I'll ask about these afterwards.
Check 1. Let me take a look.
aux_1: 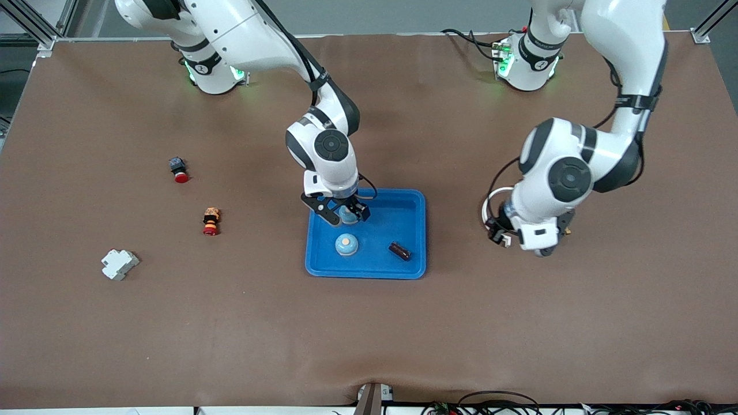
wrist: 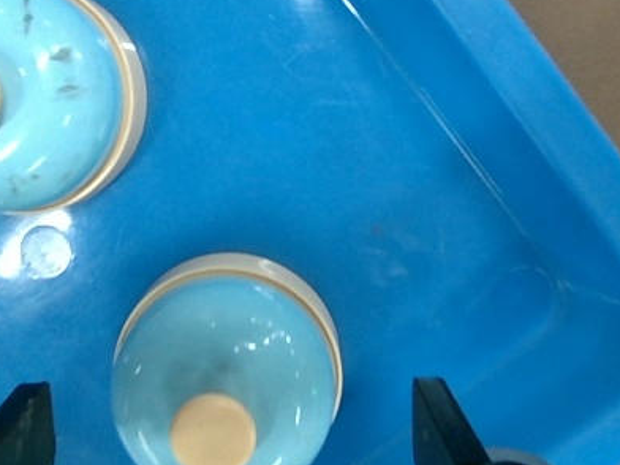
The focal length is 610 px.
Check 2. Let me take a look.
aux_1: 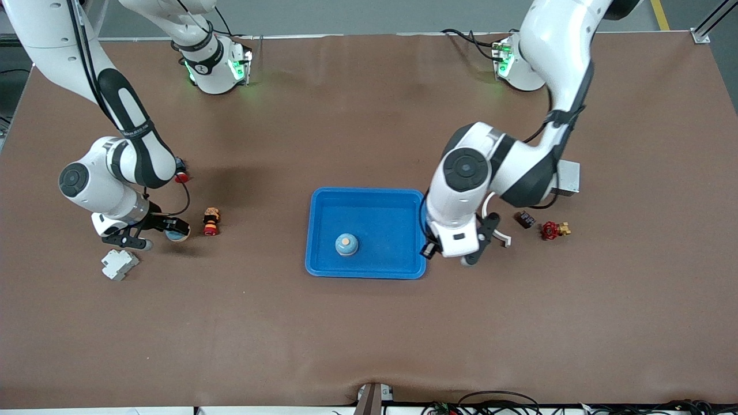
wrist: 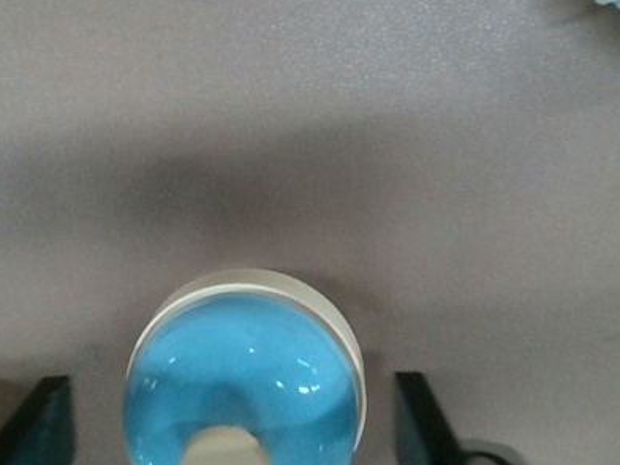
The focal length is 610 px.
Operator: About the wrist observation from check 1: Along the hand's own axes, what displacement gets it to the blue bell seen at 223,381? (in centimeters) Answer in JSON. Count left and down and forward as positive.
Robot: {"left_cm": 0.1, "down_cm": -1.2, "forward_cm": -1.9}
